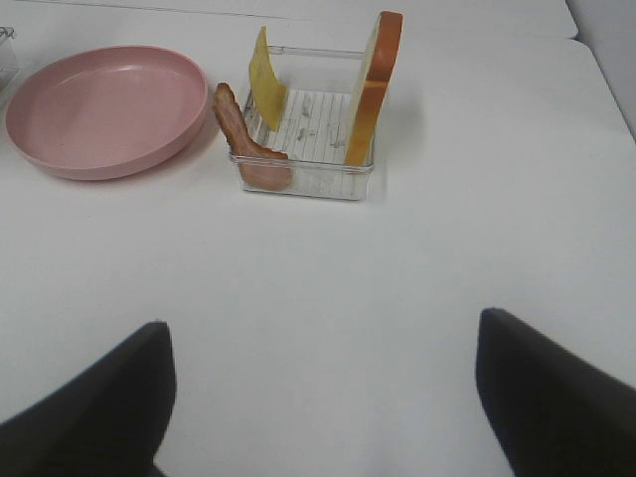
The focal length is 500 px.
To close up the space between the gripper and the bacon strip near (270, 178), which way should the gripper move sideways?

left

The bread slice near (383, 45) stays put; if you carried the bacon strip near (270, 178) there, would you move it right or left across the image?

right

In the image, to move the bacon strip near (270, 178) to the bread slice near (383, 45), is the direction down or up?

up

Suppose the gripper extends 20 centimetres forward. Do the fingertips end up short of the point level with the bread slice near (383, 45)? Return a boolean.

True

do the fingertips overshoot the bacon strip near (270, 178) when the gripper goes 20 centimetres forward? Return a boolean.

False

